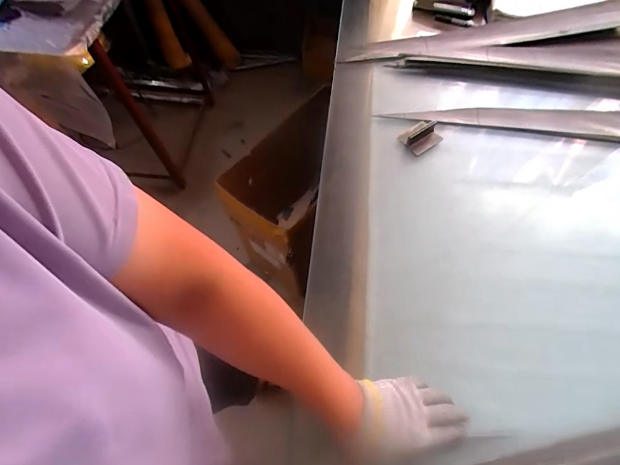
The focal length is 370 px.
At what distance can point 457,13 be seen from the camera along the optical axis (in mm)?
954

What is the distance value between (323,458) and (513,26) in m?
1.285

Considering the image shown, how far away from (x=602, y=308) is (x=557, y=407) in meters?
0.183

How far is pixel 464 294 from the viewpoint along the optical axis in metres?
0.569

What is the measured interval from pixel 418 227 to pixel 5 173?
21.72 inches

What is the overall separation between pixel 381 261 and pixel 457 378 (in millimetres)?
207

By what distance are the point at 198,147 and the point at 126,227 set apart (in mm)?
1847

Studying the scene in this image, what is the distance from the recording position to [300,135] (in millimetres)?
1102

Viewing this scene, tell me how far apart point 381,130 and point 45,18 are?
100.8 cm

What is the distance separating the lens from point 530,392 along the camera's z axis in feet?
1.668

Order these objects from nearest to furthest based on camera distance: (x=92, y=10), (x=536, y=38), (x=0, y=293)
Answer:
1. (x=0, y=293)
2. (x=536, y=38)
3. (x=92, y=10)

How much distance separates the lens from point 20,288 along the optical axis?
0.649ft

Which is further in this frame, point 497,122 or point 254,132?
point 254,132

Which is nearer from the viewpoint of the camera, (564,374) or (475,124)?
(564,374)

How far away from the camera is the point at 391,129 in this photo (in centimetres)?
74.8

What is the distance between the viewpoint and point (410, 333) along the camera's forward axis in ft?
1.808

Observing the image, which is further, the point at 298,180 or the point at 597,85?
the point at 298,180

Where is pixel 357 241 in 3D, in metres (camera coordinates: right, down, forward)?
(0.082, 0.015, 0.618)

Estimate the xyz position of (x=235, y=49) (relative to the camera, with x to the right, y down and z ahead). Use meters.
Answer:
(-0.396, -1.006, 2.072)

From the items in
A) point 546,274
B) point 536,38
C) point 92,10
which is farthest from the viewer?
point 92,10

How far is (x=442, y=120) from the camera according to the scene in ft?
2.414

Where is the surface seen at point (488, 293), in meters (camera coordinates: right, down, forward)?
(0.285, 0.096, 0.566)

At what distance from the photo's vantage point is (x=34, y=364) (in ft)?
0.650
